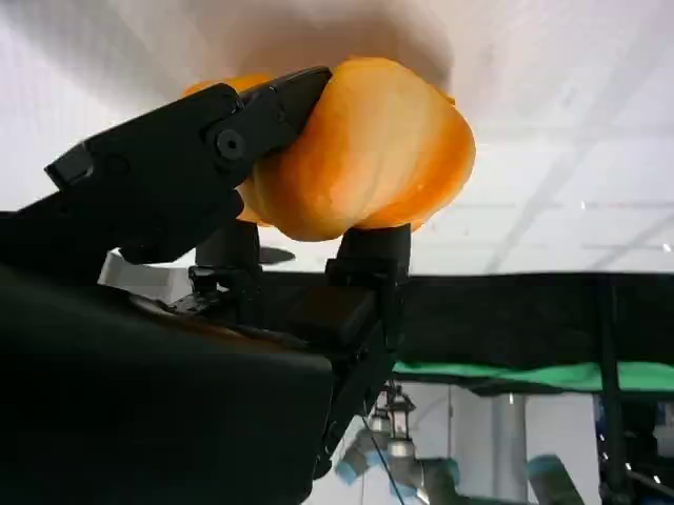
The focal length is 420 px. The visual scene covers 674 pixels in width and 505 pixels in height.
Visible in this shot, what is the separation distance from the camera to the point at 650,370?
68.1cm

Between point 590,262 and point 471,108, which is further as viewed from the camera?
point 590,262

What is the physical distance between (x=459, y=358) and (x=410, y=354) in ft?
0.287

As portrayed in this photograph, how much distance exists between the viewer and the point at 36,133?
0.219 m

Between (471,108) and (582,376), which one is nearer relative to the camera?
(471,108)

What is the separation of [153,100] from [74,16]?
0.044 meters

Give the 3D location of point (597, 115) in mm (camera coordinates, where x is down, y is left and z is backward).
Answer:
(-59, -108, -169)

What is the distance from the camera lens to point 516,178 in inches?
9.07

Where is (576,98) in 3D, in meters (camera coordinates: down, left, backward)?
(-0.062, -0.094, -0.160)

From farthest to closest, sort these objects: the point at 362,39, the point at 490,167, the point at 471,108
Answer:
1. the point at 490,167
2. the point at 471,108
3. the point at 362,39

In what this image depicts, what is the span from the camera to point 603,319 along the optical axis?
670mm

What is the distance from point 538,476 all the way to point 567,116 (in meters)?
1.251

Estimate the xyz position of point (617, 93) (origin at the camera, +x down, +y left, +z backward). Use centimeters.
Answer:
(-6.3, -10.7, -15.5)

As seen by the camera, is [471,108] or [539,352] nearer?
[471,108]

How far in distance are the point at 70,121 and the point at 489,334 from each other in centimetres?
69.3

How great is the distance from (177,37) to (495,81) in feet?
0.383

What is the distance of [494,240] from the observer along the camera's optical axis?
1.113ft

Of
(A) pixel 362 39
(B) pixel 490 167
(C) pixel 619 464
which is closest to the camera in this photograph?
(A) pixel 362 39

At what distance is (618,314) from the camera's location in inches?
26.46

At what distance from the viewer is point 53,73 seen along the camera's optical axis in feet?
0.554

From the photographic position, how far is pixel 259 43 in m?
0.144

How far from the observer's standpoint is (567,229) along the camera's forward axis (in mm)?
303

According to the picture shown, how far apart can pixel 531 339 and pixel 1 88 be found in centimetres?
74.6
